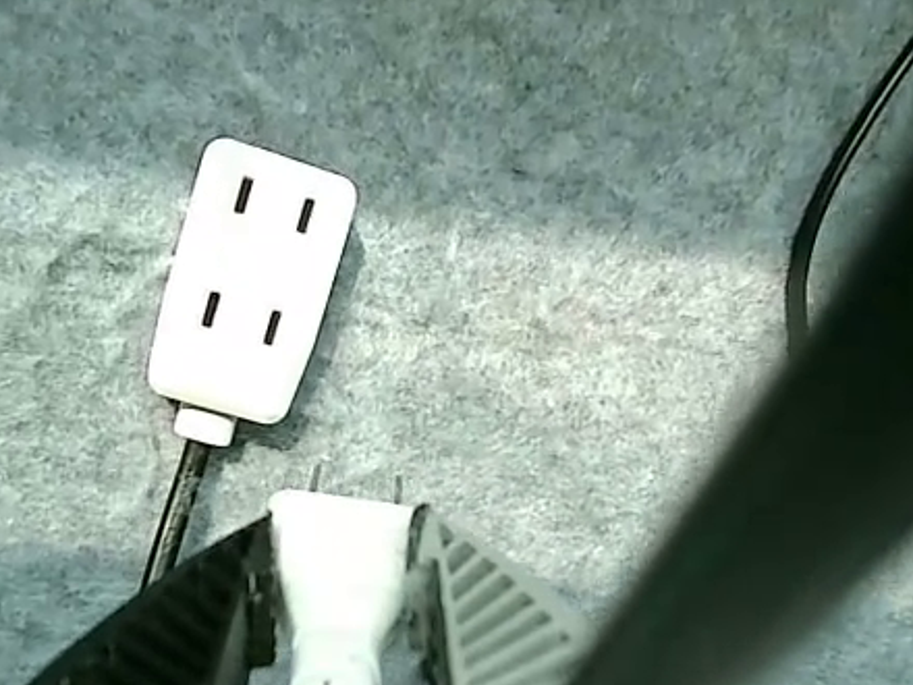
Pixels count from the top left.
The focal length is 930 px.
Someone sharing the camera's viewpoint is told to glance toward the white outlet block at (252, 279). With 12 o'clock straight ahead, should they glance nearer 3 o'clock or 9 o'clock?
9 o'clock
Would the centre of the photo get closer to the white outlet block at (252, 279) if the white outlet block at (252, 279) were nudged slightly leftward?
no
